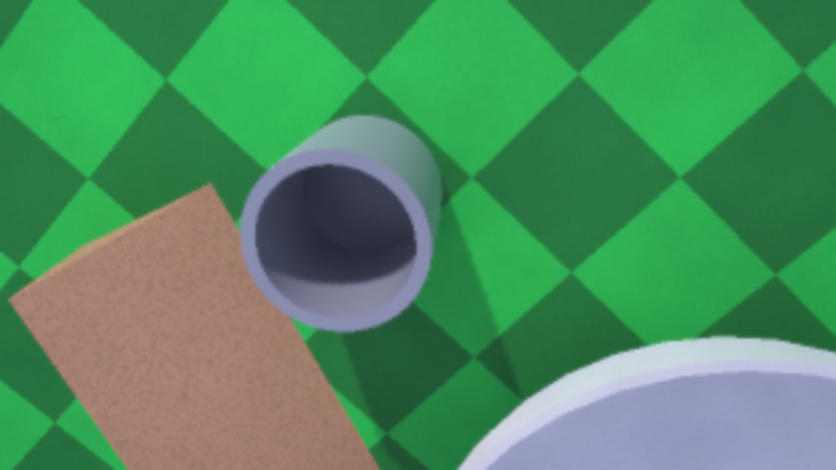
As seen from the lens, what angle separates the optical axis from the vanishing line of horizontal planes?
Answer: approximately 69°
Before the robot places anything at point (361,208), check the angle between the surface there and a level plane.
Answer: approximately 0°
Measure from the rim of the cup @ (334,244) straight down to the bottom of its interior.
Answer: approximately 4.3 cm
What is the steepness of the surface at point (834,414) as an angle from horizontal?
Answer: approximately 40°
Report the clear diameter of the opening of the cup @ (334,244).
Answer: approximately 4.0 cm
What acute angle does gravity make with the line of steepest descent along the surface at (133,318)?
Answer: approximately 50°
